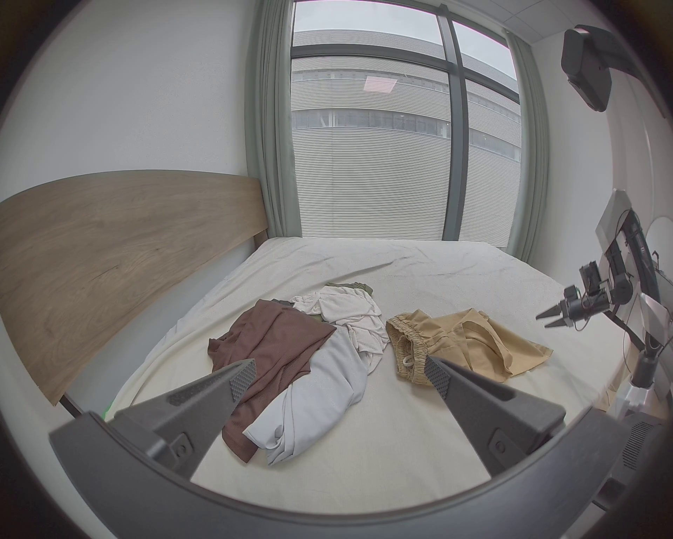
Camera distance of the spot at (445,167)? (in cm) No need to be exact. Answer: 132
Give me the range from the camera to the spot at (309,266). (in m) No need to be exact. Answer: 0.87
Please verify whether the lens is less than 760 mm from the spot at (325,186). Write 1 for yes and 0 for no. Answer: 0
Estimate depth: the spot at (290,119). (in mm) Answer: 1044
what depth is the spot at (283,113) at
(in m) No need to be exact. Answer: 0.99
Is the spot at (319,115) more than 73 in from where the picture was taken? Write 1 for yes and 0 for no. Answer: 0
